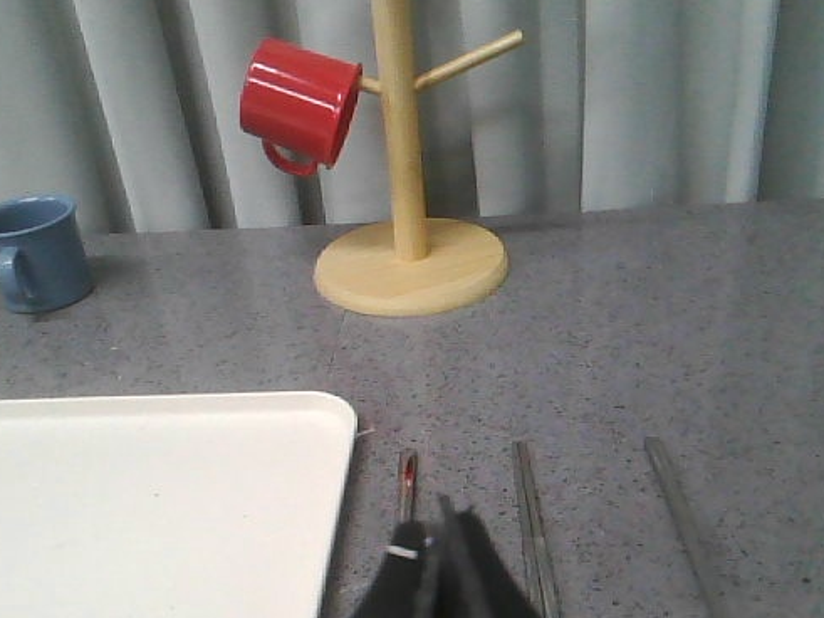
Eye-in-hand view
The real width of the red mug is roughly 7.3 centimeters.
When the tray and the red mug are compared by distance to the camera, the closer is the tray.
